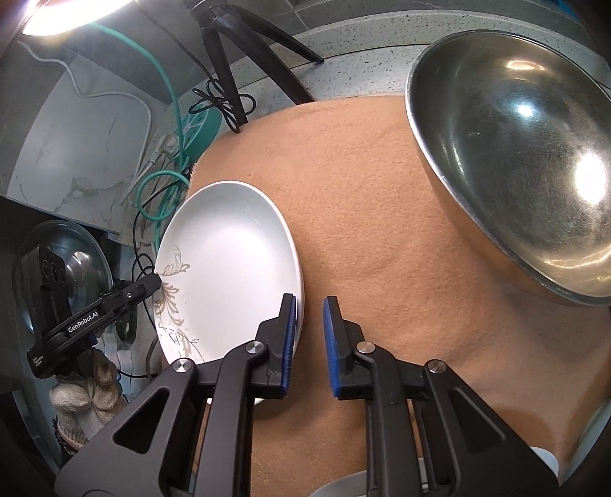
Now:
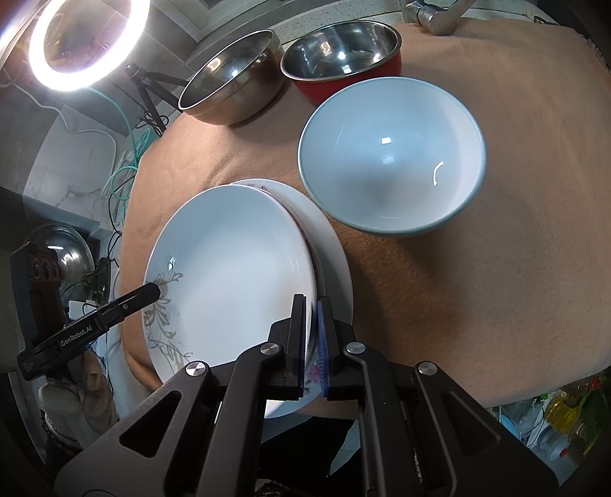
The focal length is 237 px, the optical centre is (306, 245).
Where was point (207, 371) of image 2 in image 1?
on the gripper
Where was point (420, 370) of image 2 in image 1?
on the gripper
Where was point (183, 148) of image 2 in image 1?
[322, 213]
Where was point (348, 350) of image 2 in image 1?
on the gripper
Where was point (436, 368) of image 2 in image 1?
on the gripper
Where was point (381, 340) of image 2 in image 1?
out of view
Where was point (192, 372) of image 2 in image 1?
on the gripper
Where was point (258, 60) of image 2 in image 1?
out of view
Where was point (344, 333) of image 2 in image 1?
on the gripper
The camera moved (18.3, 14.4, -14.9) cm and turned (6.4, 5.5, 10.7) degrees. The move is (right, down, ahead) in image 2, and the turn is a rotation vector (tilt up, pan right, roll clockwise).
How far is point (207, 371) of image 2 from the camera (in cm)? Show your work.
In image 1: it moves with the camera, so can't triangulate
Depth by eye: about 6.4 cm
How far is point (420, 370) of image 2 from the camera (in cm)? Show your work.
In image 1: it moves with the camera, so can't triangulate
Depth by eye: about 6.4 cm
